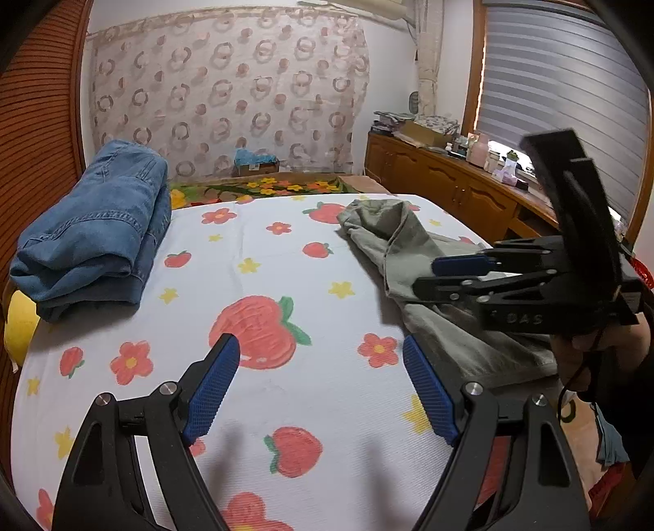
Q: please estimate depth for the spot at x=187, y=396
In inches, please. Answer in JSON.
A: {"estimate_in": 2.8}
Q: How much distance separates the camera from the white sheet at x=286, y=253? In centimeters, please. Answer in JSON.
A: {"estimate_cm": 28.9}
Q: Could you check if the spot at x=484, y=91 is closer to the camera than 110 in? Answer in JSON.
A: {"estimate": true}
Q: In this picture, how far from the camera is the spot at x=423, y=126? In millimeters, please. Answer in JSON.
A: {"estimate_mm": 1522}
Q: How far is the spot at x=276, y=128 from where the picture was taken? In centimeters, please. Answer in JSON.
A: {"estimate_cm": 171.6}
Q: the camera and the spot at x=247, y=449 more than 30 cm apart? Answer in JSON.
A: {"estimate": false}
